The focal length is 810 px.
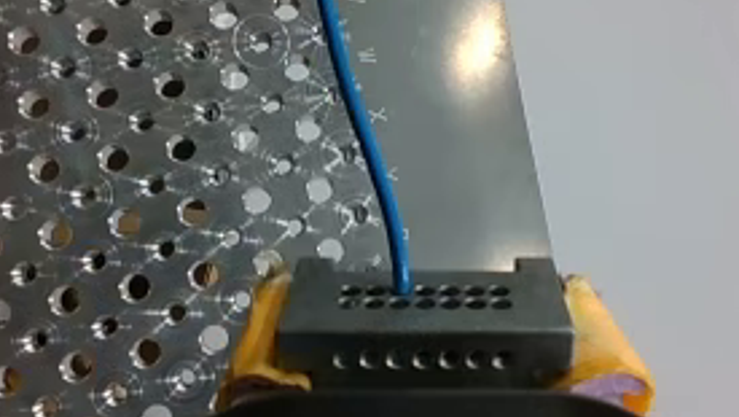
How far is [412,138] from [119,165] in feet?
0.301

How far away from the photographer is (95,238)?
0.250m

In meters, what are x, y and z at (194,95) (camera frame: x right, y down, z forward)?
(-0.055, -0.035, 0.256)

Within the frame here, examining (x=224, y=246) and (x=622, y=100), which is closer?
(x=224, y=246)

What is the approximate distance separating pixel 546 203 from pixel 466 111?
42 millimetres

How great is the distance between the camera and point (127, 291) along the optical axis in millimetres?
249

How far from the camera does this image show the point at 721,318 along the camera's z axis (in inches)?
10.88

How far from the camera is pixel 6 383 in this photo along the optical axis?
24.4 centimetres

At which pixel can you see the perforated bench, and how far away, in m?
(38, 122), 0.251 m

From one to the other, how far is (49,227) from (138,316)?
0.037 meters

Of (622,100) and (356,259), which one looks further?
(622,100)

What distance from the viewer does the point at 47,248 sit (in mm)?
248

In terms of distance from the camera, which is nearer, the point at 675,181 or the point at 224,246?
the point at 224,246

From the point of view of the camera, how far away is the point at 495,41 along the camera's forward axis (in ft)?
0.884

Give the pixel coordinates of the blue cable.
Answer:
[339,55]

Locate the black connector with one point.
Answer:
[425, 318]

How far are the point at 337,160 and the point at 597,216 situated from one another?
0.300 feet

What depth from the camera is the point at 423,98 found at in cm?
26.5

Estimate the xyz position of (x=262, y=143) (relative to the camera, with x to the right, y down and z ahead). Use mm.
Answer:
(-34, -20, 257)

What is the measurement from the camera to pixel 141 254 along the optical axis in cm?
25.1
